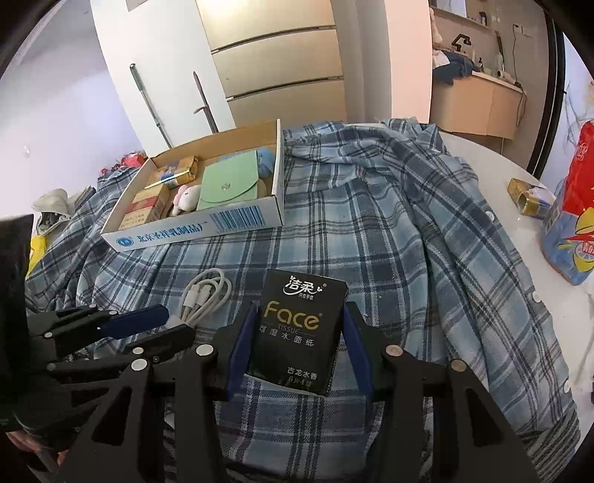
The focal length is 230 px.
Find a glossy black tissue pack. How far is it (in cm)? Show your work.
Location: (297, 331)
Edges: (257, 322), (339, 339)
Apparent size = √((339 - 257)² + (339 - 322)²) = 84 px
Real size ≈ 4.2 cm
Depth = focal length × real size / apparent size = 230 × 4.2 / 84 = 11.5 cm
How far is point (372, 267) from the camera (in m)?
0.17
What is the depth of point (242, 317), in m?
0.10
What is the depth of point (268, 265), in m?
0.19
